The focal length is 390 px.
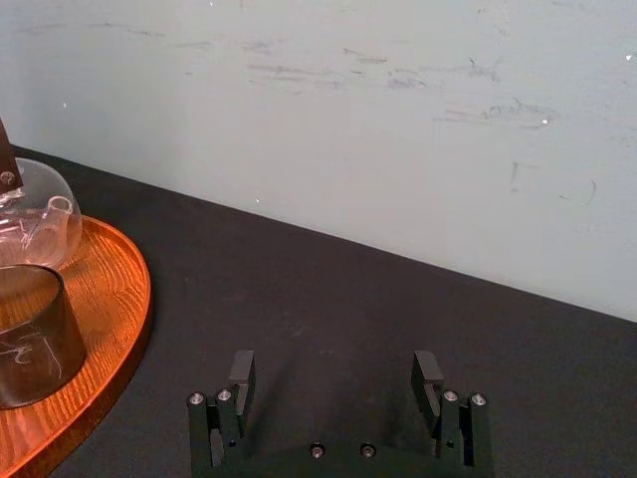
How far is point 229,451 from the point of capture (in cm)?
13.9

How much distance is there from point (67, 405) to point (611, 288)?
17.20 inches

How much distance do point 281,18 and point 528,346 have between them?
35.3cm

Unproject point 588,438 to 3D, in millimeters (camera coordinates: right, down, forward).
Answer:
(168, 122, 244)

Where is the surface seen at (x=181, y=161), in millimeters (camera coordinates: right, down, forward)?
(-169, -101, 474)

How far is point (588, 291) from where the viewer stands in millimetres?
362

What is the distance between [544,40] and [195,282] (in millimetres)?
340

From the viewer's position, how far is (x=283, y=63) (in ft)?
1.223

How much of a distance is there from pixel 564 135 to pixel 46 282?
0.400 m

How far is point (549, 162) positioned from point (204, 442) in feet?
1.090

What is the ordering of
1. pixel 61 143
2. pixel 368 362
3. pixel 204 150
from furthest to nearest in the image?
1. pixel 61 143
2. pixel 204 150
3. pixel 368 362

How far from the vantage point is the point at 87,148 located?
1.740ft

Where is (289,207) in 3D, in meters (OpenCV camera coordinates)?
(-0.036, -0.042, 0.443)

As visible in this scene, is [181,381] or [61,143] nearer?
[181,381]

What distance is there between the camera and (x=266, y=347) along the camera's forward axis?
287mm

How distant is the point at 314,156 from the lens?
40.4cm

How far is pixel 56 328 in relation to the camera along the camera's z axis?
22.6cm

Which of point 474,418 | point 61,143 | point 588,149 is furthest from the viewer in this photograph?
point 61,143

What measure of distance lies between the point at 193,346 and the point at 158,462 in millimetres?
84

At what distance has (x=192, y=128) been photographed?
1.464 ft

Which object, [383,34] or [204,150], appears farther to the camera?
[204,150]

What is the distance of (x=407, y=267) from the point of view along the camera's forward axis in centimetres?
38.6

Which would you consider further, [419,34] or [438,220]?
[438,220]
